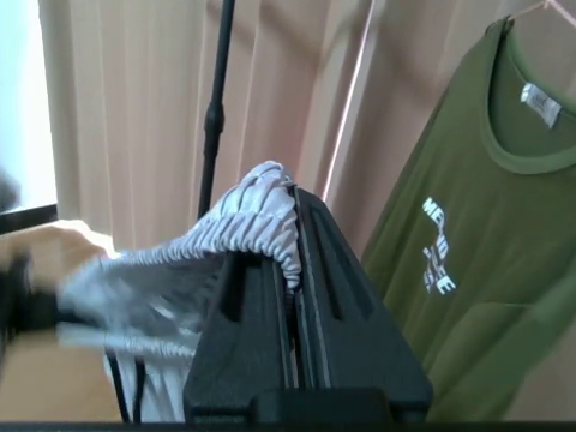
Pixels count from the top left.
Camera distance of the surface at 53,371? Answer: 98.8 centimetres or so.
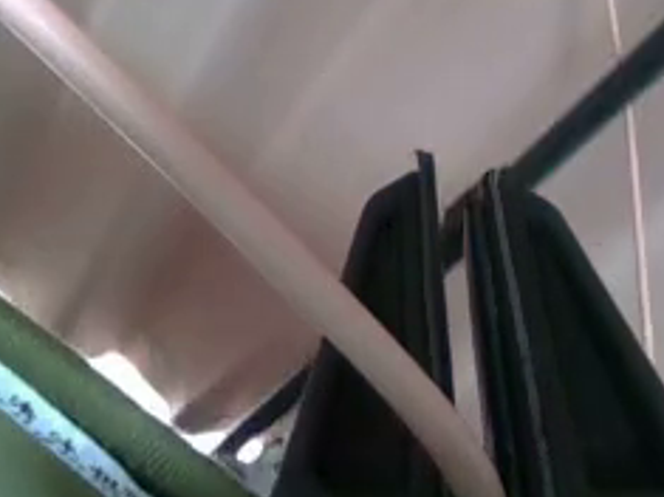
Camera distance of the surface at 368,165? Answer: 84.2 centimetres or so.
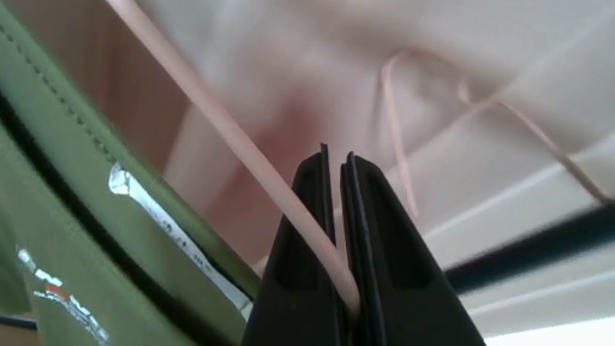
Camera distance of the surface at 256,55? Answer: 38.6 centimetres or so.
